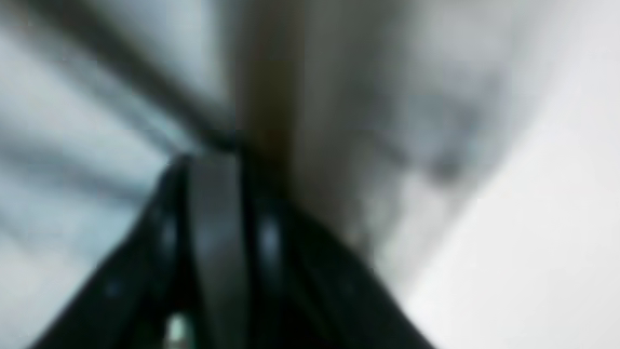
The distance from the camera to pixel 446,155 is 0.125m.
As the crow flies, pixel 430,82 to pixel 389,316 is 0.054m.
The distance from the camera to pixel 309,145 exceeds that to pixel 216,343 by 0.024m.
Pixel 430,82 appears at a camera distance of 0.118m.
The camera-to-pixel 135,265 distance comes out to 0.086m.
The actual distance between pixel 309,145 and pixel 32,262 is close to 0.056m.
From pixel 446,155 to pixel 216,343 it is 0.062m.
